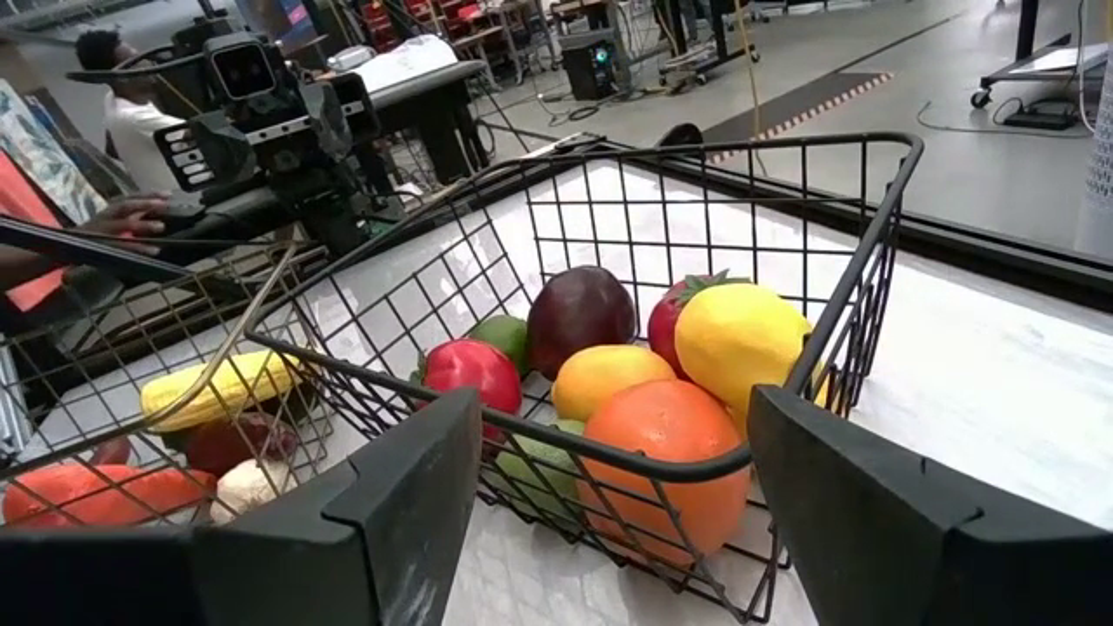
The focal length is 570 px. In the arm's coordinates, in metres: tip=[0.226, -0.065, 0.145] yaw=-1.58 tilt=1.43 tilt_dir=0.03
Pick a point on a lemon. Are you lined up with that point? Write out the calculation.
Lemon: pixel (739, 339)
Spot straight below the gripper: below the image
Offset right in the image ≈ 0.045 m
Offset up in the image ≈ 0.110 m
Image right, in the arm's axes = (cos(yaw), sin(yaw)) = (cos(-1.58), sin(-1.58)) = (-0.009, -1.000)
Image up, in the arm's axes = (-sin(yaw), cos(yaw)) = (1.000, -0.009)
Move = offset right · image right + offset up · image up = 0.045 · (-0.009, -1.000) + 0.110 · (1.000, -0.009) = (0.110, -0.046) m
Target = tip + move = (0.226, -0.065) + (0.110, -0.046) = (0.336, -0.111) m
Distance to move = √(0.110² + (-0.046)²) = 0.119 m
Lined up (within 0.02 m)? 0.119 ≥ 0.02, so no
